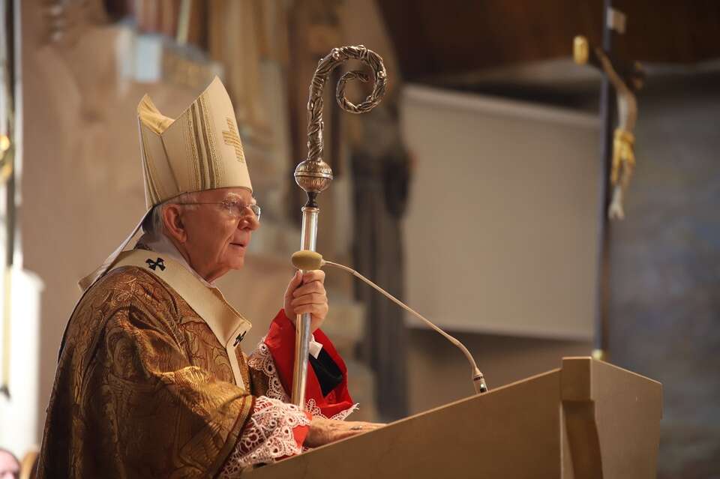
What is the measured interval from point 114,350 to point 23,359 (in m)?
8.05

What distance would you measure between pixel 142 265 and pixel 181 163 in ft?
1.48

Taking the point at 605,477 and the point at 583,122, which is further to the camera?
the point at 583,122

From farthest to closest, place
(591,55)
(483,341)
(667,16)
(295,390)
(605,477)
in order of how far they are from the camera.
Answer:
(483,341) > (667,16) > (591,55) > (295,390) > (605,477)

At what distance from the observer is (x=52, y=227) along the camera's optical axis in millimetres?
13523

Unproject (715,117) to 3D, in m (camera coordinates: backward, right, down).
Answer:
(-23.61, 3.80, -1.30)

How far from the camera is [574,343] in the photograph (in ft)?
80.9

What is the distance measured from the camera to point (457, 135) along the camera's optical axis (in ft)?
78.1

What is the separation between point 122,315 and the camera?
17.5 feet

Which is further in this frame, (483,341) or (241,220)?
(483,341)

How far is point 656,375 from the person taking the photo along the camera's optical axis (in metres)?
23.5

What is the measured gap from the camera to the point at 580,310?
24437mm

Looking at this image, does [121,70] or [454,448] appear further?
[121,70]

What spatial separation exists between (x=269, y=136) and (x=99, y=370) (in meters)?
12.0

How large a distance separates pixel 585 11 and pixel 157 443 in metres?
16.7

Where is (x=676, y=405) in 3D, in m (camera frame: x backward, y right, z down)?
(-23.30, 3.33, 1.75)

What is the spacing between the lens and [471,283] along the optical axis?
2370cm

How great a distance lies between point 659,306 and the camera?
23812 mm

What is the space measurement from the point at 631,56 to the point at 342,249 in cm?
337

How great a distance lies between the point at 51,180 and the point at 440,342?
11.7m

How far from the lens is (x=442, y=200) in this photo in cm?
2377

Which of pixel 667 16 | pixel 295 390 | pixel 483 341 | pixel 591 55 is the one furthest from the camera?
pixel 483 341

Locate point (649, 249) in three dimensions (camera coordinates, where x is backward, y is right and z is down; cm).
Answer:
(-2406, 314, 11)
